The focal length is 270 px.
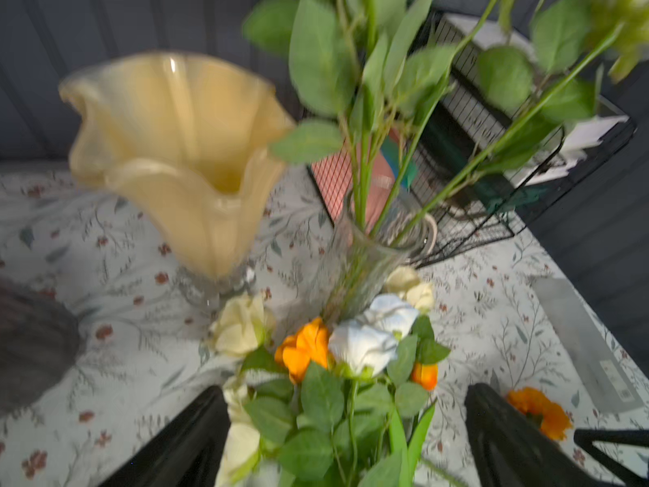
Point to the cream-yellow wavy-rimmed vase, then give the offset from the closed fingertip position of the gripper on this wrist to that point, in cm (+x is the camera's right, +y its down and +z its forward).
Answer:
(174,139), offset (-13.5, -13.4, 14.9)

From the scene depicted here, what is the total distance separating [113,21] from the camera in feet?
1.083

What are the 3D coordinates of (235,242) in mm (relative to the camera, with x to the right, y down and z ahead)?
(-78, -1, 247)

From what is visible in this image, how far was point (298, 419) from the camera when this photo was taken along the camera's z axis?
27.1 cm

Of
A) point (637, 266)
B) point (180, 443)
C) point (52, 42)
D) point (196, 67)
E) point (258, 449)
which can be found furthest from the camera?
point (637, 266)

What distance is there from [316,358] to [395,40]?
264mm

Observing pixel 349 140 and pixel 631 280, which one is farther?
pixel 631 280

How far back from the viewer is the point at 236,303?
1.013 feet

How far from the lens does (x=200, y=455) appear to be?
8.3 cm

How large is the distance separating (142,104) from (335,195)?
304 mm

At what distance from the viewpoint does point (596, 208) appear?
502 millimetres

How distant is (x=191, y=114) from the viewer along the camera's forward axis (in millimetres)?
241

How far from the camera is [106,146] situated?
16.4cm

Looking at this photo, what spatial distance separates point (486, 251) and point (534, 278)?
106 millimetres

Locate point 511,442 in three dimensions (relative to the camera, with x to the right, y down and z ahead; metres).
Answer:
(0.048, 0.048, 0.066)

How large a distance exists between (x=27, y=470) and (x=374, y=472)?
0.951 feet

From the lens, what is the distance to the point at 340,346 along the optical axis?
278 millimetres

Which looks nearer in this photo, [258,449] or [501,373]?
[258,449]
